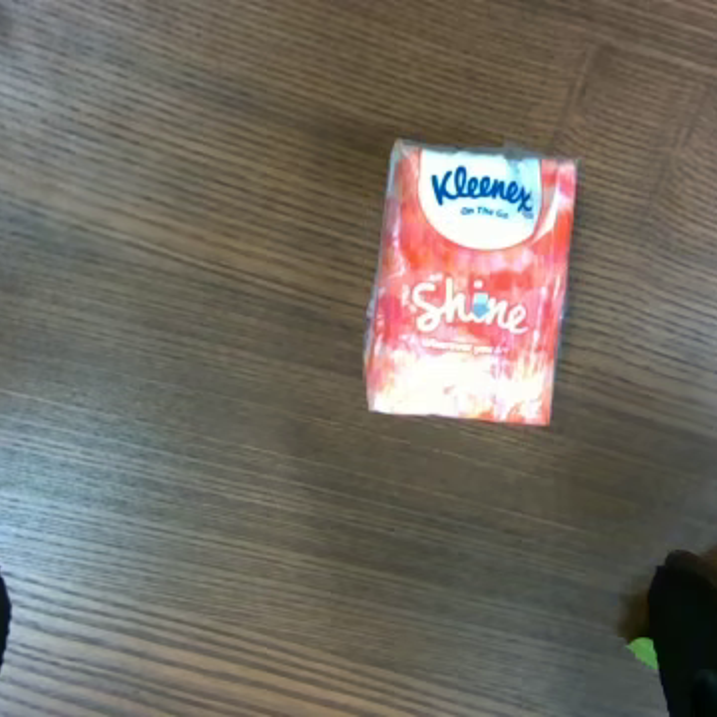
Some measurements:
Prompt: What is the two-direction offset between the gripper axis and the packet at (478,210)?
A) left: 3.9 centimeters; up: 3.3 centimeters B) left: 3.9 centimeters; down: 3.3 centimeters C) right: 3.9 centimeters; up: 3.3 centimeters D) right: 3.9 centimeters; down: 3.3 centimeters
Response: C)

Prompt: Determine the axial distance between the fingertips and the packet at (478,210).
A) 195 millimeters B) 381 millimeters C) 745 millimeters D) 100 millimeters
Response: D)

